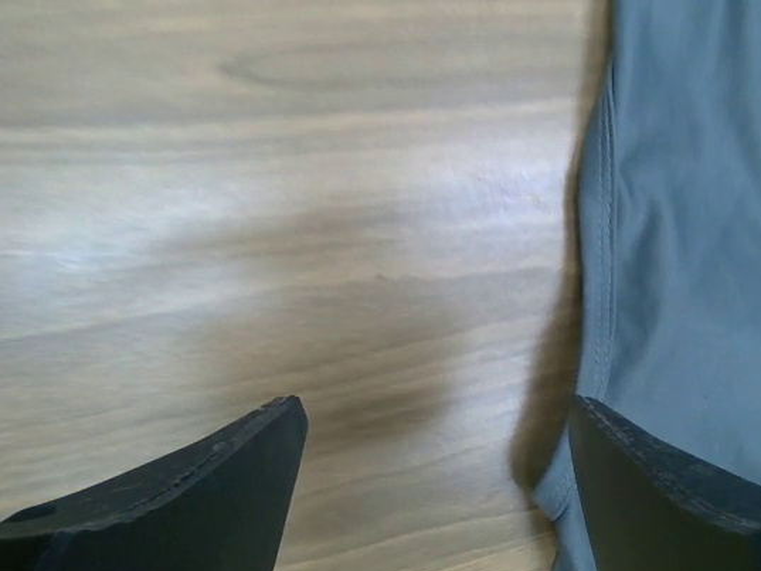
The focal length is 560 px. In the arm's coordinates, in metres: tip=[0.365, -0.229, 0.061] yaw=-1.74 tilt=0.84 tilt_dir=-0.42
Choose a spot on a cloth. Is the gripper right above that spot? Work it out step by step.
Cloth: at (744, 170)
Spot straight below the gripper: (406, 384)
Offset right in the image ≈ 0.134 m
Offset up in the image ≈ 0.079 m
Image right, in the arm's axes = (cos(yaw), sin(yaw)) = (cos(-1.74), sin(-1.74)) = (-0.168, -0.986)
Image up, in the arm's axes = (-sin(yaw), cos(yaw)) = (0.986, -0.168)
Move = offset right × image right + offset up × image up = 0.134 × (-0.168, -0.986) + 0.079 × (0.986, -0.168) = (0.055, -0.145) m
Target = tip + move = (0.365, -0.229) + (0.055, -0.145) = (0.420, -0.374) m
Length of the move = √(0.055² + (-0.145)²) = 0.155 m
Lined up (within 0.02 m)? 0.155 ≥ 0.02, so no
